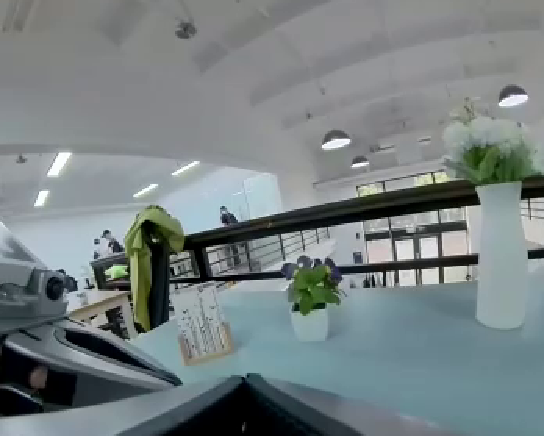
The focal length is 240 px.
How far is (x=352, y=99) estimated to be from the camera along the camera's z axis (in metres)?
4.275

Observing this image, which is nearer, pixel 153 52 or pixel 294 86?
pixel 153 52

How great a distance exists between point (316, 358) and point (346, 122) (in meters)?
5.285

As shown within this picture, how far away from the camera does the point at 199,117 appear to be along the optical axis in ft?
11.244

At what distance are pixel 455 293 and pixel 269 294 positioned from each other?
522 mm

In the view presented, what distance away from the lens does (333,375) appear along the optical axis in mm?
285

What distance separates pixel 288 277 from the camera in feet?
1.354

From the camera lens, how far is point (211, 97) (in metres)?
3.581

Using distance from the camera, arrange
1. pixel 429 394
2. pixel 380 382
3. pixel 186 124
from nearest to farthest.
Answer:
pixel 429 394 → pixel 380 382 → pixel 186 124

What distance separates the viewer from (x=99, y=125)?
211.7 centimetres

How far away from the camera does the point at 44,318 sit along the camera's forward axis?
110 mm

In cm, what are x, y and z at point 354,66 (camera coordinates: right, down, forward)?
(136.8, -254.0, 363.6)

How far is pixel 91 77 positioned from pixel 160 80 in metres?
0.940

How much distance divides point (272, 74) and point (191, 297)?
416.4 cm

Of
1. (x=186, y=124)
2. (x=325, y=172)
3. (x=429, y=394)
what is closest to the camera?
(x=429, y=394)

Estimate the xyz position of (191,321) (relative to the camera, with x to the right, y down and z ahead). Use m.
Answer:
(-0.152, 0.193, 0.401)

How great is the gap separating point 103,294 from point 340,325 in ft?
5.210

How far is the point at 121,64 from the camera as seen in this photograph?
2.275 m

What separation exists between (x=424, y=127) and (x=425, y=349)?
19.089 feet

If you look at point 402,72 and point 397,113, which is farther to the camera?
point 397,113

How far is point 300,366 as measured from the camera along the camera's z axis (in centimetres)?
32.2

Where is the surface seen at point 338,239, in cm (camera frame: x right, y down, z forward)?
(177.2, 55.3, 620.0)

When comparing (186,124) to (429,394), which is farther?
(186,124)
